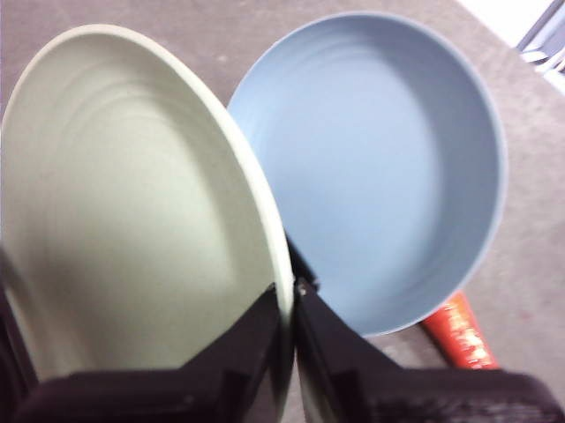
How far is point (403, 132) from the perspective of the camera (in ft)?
0.826

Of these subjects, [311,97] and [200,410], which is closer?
[200,410]

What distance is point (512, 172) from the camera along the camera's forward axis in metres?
0.525

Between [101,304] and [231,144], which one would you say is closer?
[231,144]

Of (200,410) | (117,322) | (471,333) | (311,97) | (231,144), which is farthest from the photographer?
(471,333)

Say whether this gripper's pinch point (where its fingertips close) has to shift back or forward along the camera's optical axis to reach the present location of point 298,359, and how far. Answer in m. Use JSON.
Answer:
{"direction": "back", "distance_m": 0.022}

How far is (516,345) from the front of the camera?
36.9 cm

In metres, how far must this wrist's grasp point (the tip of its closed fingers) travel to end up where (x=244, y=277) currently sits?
0.023

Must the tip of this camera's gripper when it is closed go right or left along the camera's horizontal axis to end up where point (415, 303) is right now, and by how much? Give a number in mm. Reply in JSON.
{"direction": "right", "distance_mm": 74}

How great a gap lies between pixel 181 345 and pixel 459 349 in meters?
0.244

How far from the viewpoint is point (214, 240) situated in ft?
0.505

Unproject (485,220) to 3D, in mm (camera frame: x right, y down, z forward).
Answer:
(103, 5, 212)

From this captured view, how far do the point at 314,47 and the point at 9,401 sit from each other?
0.909 ft

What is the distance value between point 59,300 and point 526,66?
830 millimetres

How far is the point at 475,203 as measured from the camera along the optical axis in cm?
21.8

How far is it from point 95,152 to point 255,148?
14.1 cm

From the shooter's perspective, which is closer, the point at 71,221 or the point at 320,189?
the point at 71,221

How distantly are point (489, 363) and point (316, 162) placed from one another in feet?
0.719

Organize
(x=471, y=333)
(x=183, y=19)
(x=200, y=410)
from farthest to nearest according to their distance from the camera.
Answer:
1. (x=183, y=19)
2. (x=471, y=333)
3. (x=200, y=410)

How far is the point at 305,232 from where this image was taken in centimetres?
28.8

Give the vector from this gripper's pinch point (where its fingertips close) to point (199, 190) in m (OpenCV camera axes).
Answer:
(-0.034, -0.035, 0.022)

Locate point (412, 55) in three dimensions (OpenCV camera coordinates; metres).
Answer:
(0.072, -0.092, 0.236)

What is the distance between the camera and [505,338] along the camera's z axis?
37.0 cm

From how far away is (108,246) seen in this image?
0.186m

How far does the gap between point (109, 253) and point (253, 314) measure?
0.361ft

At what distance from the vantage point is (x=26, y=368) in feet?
0.743

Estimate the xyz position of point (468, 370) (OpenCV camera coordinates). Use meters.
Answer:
(0.026, 0.023, 0.058)
